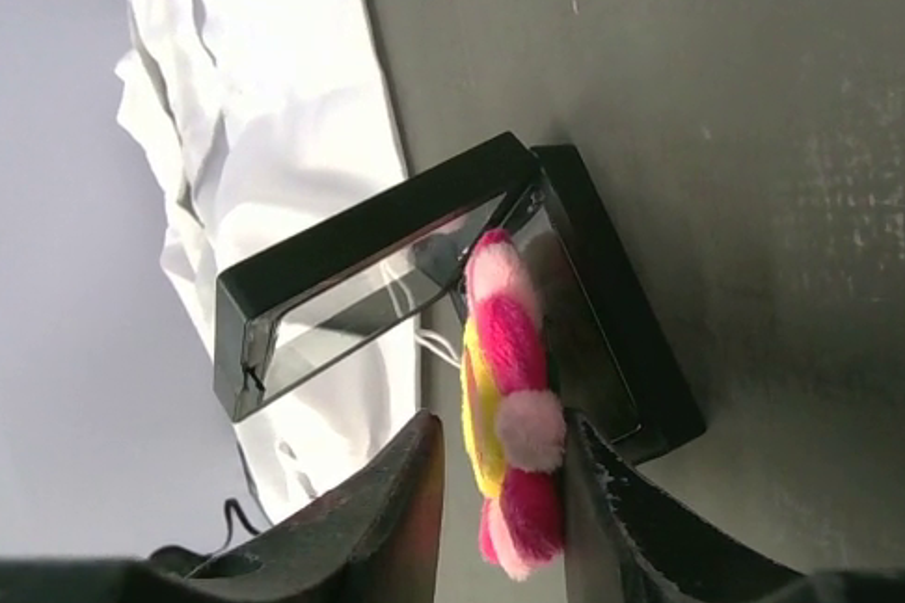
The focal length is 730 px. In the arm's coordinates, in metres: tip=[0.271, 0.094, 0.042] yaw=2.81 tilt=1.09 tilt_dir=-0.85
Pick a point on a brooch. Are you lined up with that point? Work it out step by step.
Brooch: pixel (511, 402)
Spot straight below the gripper: (588, 396)
Error right in the picture ~ 0.016 m (measured in the arm's xy plane; from this camera angle, the point appears left of the landing spot)
Error up in the picture ~ 0.015 m
Picture right, in the arm's axes = (cos(yaw), sin(yaw)) = (cos(2.81), sin(2.81)) = (-0.946, 0.326)
Picture up, in the arm's axes = (-sin(yaw), cos(yaw)) = (-0.326, -0.946)
Move = error right * picture right + error up * picture up = 0.016 * (-0.946, 0.326) + 0.015 * (-0.326, -0.946) = (-0.020, -0.009) m
Goal = tip + move = (0.271, 0.094) + (-0.020, -0.009) = (0.251, 0.085) m
Length of the move = sqrt((-0.020)**2 + (-0.009)**2) = 0.022 m
Lined up (within 0.02 m)? 0.022 >= 0.02, so no
